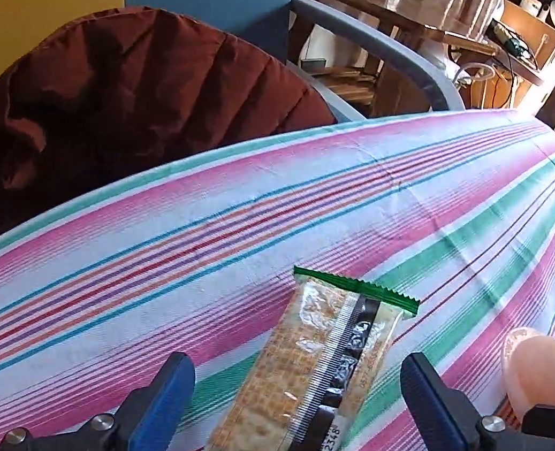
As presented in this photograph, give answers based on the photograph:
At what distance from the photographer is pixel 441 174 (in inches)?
9.68

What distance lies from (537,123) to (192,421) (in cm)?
65.6

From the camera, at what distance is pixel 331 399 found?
0.10 metres

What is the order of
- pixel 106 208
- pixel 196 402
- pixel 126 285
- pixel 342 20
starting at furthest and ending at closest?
pixel 342 20 → pixel 106 208 → pixel 126 285 → pixel 196 402

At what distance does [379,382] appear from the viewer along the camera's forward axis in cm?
13.3

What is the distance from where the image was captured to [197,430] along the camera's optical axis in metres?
0.11

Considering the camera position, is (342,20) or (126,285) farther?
(342,20)

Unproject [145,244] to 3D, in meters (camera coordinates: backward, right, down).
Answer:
(-0.162, -0.069, 0.009)

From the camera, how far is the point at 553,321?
0.17 metres

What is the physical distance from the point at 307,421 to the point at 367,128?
9.49 inches

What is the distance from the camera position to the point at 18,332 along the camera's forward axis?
11.9 cm

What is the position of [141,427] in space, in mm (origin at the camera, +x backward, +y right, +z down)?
(-67, -36, 50)

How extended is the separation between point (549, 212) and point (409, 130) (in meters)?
0.17

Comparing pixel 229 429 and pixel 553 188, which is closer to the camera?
pixel 229 429

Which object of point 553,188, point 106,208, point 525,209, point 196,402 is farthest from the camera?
point 553,188

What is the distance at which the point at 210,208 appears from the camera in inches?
7.24

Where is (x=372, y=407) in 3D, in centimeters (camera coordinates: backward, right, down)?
(-12.5, 4.2, 8.0)

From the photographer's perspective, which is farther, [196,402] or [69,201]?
[69,201]

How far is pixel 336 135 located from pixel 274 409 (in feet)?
0.69

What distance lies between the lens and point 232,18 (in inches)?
23.83

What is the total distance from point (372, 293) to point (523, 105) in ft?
7.07

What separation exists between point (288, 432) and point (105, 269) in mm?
117

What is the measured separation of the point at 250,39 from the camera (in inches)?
26.11
